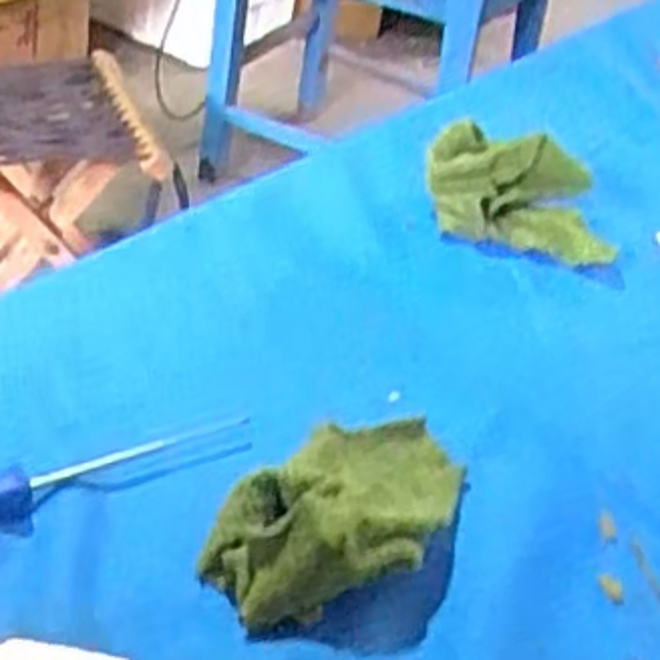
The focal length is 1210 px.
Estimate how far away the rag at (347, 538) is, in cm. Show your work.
Endpoints: (199, 578), (426, 423)
Actual span ≈ 10.7 cm
Span in the image = sqrt((426 - 199)^2 + (578 - 423)^2) = 275 px
Depth = focal length * actual span / span in the image = 1210 * 10.7 / 275 = 47.1 cm
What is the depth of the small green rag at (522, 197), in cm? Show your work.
Endpoints: (431, 200), (614, 246)
Actual span ≈ 10.7 cm
Span in the image = sqrt((614 - 431)^2 + (246 - 200)^2) = 189 px
Depth = focal length * actual span / span in the image = 1210 * 10.7 / 189 = 68.5 cm
